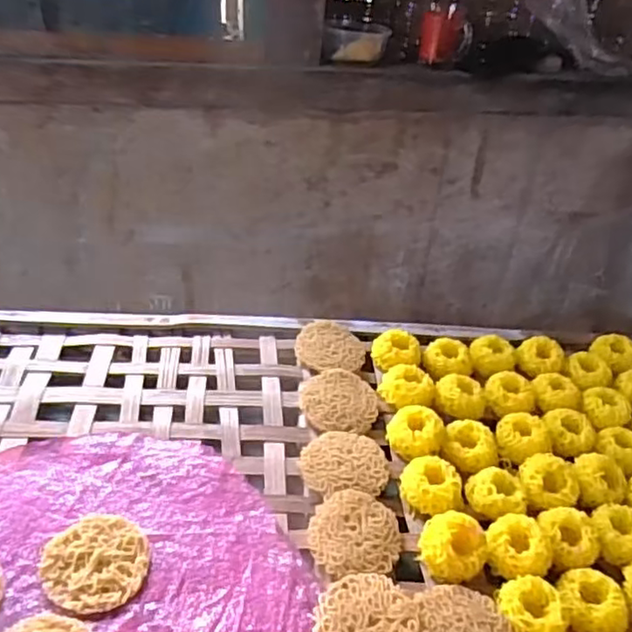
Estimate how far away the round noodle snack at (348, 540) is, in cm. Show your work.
Endpoints: (307, 535), (401, 535)
True size ≈ 7.5 cm
Size in the image = 401 − 307 = 94 px
Focal length ≈ 640 px
Distance = focal length × true size ÷ size in the image = 640 × 7.5 ÷ 94 = 51.1 cm
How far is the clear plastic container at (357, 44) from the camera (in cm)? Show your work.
Endpoints: (322, 38), (387, 43)
True size ≈ 10.6 cm
Size in the image = √((387 − 322)² + (43 − 38)²) = 65 px
Distance = focal length × true size ÷ size in the image = 640 × 10.6 ÷ 65 = 104.4 cm
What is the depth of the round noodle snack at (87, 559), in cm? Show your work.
Endpoints: (38, 564), (150, 564)
True size ≈ 8.1 cm
Size in the image = 150 − 38 = 112 px
Distance = focal length × true size ÷ size in the image = 640 × 8.1 ÷ 112 = 46.3 cm
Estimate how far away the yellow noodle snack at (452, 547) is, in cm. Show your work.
Endpoints: (452, 510), (452, 583)
True size ≈ 5.7 cm
Size in the image = 583 − 510 = 73 px
Distance = focal length × true size ÷ size in the image = 640 × 5.7 ÷ 73 = 50.0 cm
